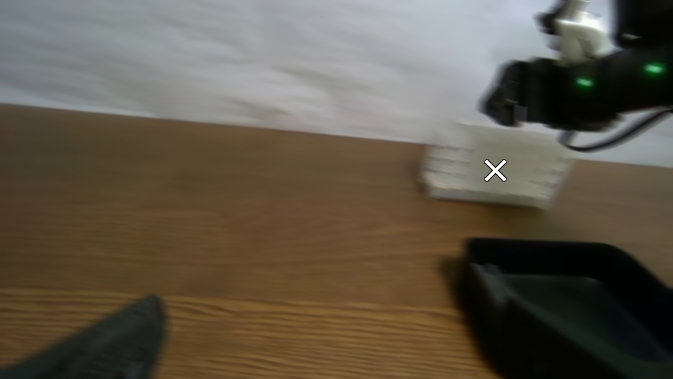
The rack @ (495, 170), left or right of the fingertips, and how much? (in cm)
Right 21.7 centimeters.

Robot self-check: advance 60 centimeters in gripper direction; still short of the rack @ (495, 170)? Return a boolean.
False

